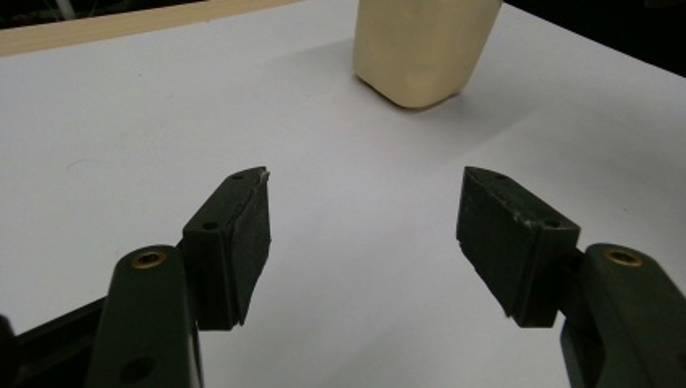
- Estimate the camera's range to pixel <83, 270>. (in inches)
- Pixel <83, 270> sits about 6.5 in away.
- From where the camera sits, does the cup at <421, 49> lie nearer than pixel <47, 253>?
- nope
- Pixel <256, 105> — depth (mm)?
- Maybe 269 mm.
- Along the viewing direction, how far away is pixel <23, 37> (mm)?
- It's roughly 333 mm from the lens.
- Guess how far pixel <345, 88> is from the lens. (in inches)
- The depth is 11.8 in.
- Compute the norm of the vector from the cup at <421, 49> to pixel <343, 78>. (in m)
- The distance is about 0.086 m.
